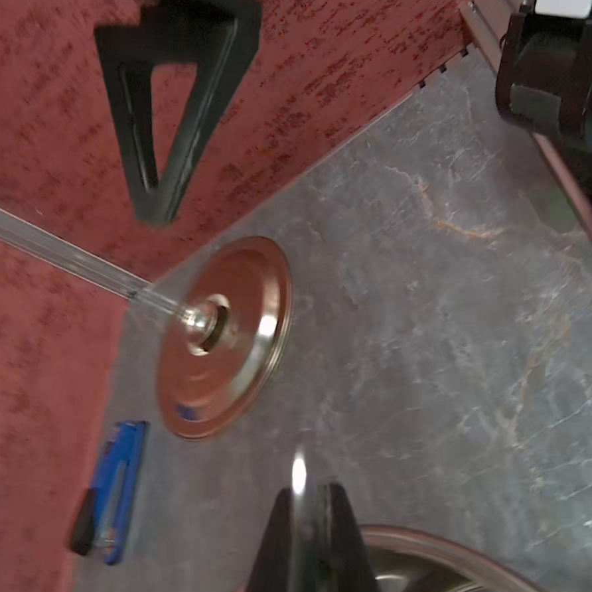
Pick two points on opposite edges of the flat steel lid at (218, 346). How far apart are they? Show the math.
Real size ≈ 26.3 cm
Edges: (167, 428), (281, 249)
Apparent size = √((281 - 167)² + (428 - 249)²) = 212 px
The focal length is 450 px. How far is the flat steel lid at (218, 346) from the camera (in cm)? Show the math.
Distance from the camera = focal length · real size / apparent size = 450 · 26.3 / 212 = 55.8 cm
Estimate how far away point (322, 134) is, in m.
0.686
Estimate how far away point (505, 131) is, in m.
0.441
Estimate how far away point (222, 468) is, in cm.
49.6
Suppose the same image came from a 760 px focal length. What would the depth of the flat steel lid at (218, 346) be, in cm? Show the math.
Distance from the camera = focal length · real size / apparent size = 760 · 26.3 / 212 = 94.3 cm
